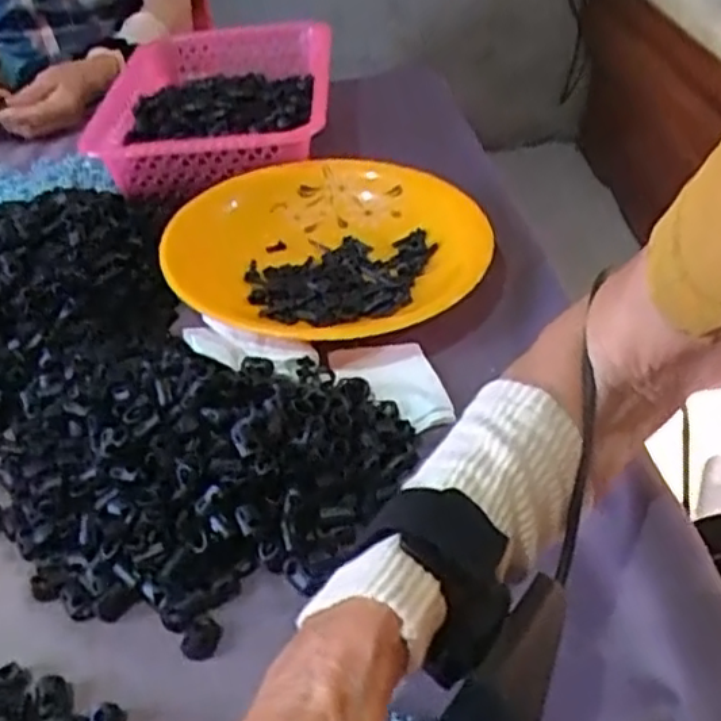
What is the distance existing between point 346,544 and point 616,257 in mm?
1890

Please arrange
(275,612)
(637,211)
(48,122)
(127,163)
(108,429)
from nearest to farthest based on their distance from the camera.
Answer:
(275,612), (108,429), (127,163), (48,122), (637,211)

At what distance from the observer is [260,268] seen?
2.126 feet

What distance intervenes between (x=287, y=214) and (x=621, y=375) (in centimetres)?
41.1

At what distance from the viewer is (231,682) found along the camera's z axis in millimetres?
389

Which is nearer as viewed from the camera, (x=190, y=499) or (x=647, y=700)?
(x=647, y=700)

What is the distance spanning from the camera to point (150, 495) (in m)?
0.46

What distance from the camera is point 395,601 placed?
27.5cm

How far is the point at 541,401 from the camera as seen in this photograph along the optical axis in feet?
1.15

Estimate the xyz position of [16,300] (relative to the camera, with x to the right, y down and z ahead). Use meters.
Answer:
(-0.250, -0.043, 0.598)

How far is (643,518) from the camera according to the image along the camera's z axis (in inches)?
16.17

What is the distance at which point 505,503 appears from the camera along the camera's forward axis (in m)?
0.32

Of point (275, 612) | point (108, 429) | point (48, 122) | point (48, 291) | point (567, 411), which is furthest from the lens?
point (48, 122)

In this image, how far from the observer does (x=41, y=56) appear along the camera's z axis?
106.0 centimetres

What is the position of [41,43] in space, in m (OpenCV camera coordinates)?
(-0.399, -0.395, 1.026)

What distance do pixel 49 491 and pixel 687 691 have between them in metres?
0.35

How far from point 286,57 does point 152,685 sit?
0.73 metres

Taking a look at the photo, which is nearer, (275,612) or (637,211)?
(275,612)

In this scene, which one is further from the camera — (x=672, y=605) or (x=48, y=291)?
(x=48, y=291)

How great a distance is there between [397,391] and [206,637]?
195 mm

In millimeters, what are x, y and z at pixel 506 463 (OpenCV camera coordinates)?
(58, 41, 330)

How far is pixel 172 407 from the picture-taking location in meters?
0.49

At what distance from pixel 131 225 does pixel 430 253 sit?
0.809 ft
